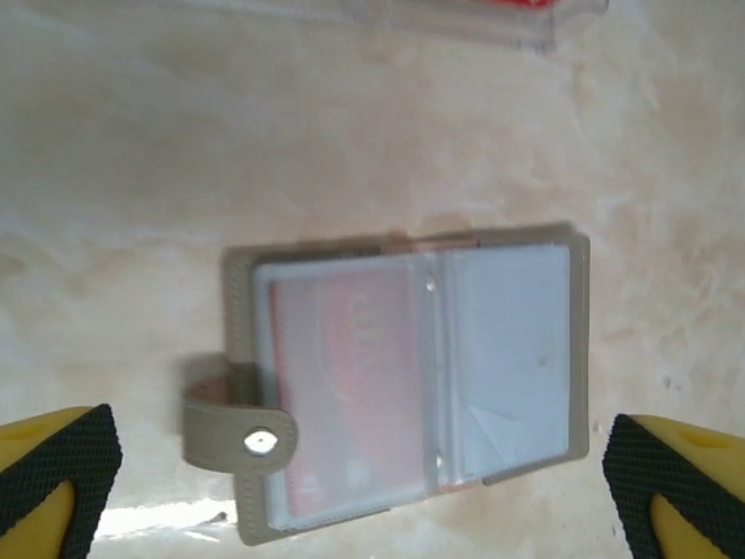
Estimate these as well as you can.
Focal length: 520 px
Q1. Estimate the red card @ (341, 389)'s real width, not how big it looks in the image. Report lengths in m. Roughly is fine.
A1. about 0.05 metres

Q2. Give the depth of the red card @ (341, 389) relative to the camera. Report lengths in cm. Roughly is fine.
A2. about 19 centimetres

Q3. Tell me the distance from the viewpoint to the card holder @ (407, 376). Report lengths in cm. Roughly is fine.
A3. about 20 centimetres

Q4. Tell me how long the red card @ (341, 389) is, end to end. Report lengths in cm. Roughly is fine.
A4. about 9 centimetres

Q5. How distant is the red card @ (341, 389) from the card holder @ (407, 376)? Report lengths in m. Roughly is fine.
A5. about 0.03 metres

